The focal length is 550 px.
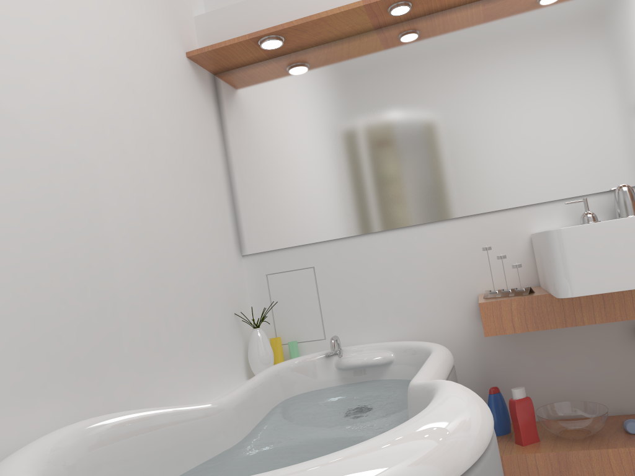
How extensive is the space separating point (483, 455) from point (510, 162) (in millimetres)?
1617

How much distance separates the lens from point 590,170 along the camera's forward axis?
2.19m

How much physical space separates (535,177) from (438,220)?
1.40 feet

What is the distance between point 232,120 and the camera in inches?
103

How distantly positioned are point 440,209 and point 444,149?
257mm

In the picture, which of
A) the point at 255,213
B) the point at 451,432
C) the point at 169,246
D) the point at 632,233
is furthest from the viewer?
the point at 255,213

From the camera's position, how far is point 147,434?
4.68ft

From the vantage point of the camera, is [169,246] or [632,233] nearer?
[632,233]

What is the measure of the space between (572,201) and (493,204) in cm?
30

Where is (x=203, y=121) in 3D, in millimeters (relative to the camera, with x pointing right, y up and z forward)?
(-511, 522, 2455)

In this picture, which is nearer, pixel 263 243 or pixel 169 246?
pixel 169 246

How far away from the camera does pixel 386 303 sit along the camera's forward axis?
242 centimetres

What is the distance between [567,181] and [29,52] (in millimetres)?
1945

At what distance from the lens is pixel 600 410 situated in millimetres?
2042

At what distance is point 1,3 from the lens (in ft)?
4.70

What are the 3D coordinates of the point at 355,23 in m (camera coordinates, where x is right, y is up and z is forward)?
(0.16, 0.91, 2.34)

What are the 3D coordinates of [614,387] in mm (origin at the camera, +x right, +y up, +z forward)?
(1166, -586, 2161)

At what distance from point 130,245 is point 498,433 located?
154 cm

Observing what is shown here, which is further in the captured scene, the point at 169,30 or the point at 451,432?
the point at 169,30

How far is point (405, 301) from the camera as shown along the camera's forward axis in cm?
239

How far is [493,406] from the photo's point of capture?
2.14 metres

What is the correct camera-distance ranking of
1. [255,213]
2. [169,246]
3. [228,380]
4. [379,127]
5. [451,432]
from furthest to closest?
1. [255,213]
2. [379,127]
3. [228,380]
4. [169,246]
5. [451,432]

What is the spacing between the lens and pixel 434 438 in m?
0.82
